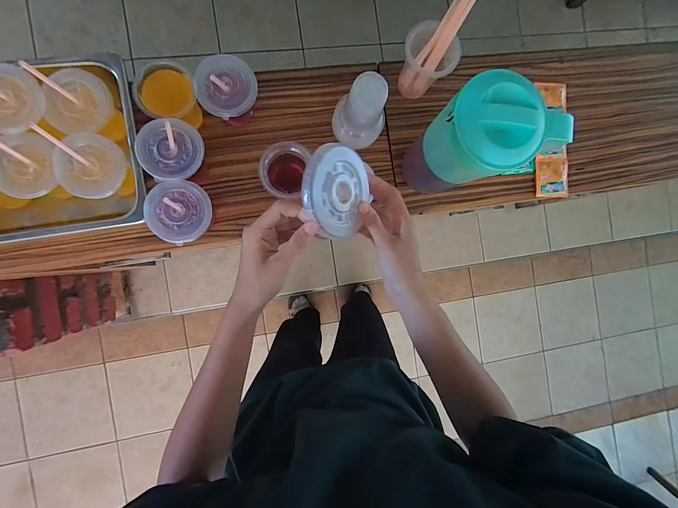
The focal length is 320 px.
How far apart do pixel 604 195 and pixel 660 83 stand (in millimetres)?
673

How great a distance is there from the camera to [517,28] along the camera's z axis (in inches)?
49.00

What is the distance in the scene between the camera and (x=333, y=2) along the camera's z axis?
46.72 inches

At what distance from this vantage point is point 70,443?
44.37 inches

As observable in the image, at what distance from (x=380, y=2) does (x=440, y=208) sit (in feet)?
3.496

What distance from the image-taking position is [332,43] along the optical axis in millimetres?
1183

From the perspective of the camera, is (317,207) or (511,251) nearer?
(317,207)

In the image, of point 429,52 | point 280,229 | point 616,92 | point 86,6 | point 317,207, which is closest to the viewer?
point 317,207

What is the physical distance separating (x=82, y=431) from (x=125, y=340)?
35.0 centimetres

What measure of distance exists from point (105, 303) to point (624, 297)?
208.5 centimetres

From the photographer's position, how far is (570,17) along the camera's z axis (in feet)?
4.162

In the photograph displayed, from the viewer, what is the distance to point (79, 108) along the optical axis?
0.456 meters

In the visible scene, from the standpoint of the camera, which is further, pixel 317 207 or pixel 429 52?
pixel 429 52

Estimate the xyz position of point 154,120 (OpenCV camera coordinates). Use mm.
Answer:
(-266, -191, 456)

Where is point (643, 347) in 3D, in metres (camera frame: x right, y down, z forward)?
(1.396, 0.428, 1.455)

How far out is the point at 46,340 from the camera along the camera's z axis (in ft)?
2.364

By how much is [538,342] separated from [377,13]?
1500mm

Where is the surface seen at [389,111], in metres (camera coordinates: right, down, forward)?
(0.098, -0.273, 0.609)

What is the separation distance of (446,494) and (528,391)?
1.458 meters

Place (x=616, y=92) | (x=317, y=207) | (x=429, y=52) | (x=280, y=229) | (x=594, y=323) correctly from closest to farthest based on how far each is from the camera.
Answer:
1. (x=317, y=207)
2. (x=280, y=229)
3. (x=429, y=52)
4. (x=616, y=92)
5. (x=594, y=323)

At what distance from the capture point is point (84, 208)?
0.596m

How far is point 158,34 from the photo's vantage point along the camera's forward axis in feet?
3.675

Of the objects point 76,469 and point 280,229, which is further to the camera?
point 76,469
